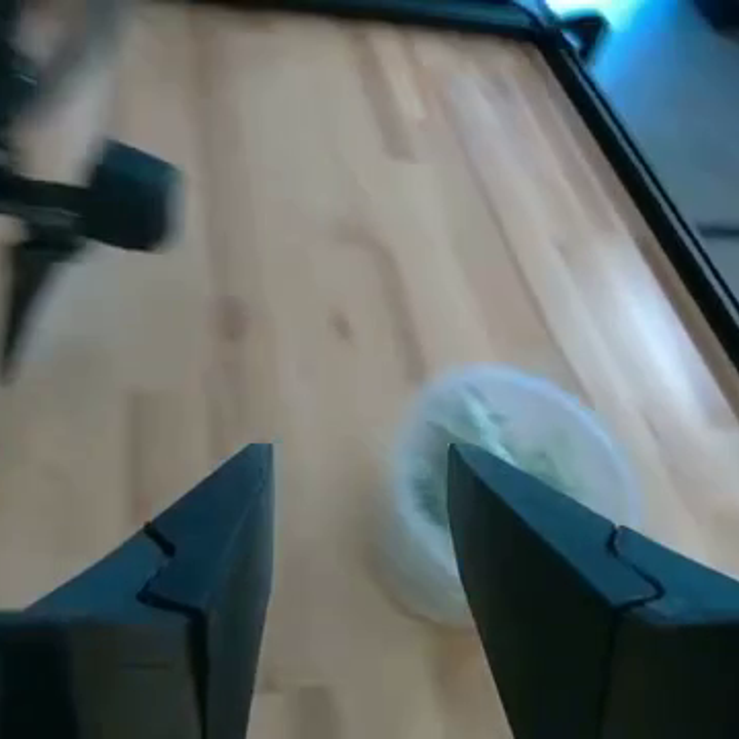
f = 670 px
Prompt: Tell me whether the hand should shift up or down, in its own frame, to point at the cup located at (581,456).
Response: down

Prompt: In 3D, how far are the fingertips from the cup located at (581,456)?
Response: approx. 211mm

